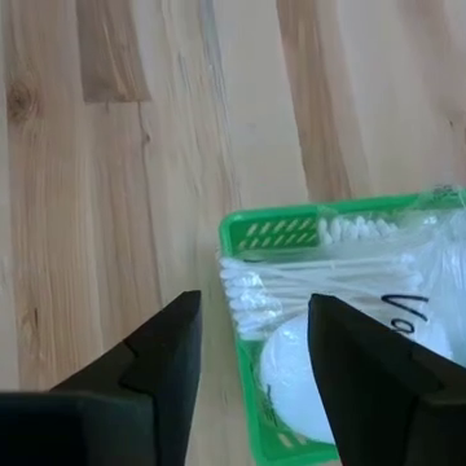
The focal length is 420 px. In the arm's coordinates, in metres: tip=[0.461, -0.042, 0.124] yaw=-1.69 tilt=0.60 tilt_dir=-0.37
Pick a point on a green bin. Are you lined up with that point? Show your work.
Green bin: at (381, 209)
Spot straight below the gripper: (194, 318)
Error right in the picture ≈ 0.083 m
Error up in the picture ≈ 0.051 m
Picture right, in the arm's axes = (cos(yaw), sin(yaw)) = (cos(-1.69), sin(-1.69)) = (-0.119, -0.993)
Picture up, in the arm's axes = (-sin(yaw), cos(yaw)) = (0.993, -0.119)
Move = error right * picture right + error up * picture up = 0.083 * (-0.119, -0.993) + 0.051 * (0.993, -0.119) = (0.041, -0.088) m
New position = tip + move = (0.461, -0.042) + (0.041, -0.088) = (0.502, -0.130) m
Distance to move = sqrt(0.041^2 + (-0.088)^2) = 0.097 m
Lined up (within 0.02 m)? 0.097 >= 0.02, so no
